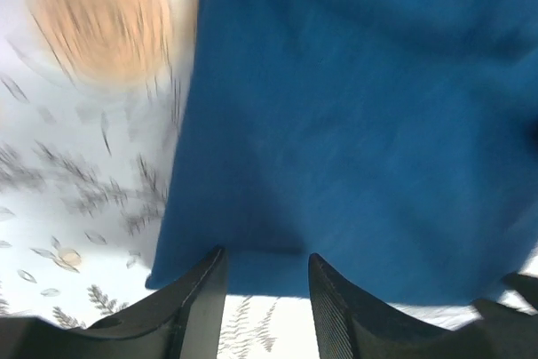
Prompt: Which way should the end effector shift to line up with the blue cloth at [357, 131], left or right?
Response: right

Prompt: What is the forward (approach-axis) distance from the jaw tips to the blue cloth?
Response: 1.8 inches

